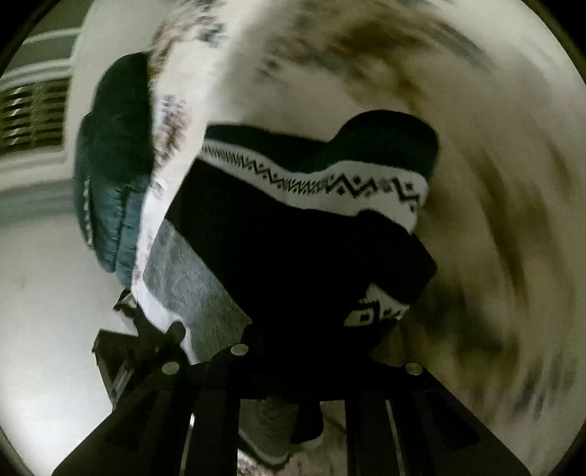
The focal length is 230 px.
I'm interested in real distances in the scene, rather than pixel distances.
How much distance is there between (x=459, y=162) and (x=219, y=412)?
0.364 ft

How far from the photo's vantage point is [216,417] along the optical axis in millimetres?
48

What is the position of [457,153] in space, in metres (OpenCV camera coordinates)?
(0.058, -0.033, 0.058)

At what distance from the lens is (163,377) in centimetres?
6.2

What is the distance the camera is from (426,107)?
6.0cm

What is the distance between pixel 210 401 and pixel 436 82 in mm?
135

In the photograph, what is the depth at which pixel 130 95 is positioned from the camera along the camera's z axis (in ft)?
1.079

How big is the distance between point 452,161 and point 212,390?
0.365 feet

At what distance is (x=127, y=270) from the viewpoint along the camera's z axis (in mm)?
783

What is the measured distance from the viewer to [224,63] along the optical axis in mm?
125

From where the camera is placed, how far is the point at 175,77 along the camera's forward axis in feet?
0.603

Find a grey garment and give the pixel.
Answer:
(184, 278)

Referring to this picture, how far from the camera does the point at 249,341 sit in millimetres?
85

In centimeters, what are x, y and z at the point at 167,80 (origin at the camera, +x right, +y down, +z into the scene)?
(-16.6, -22.5, 20.2)
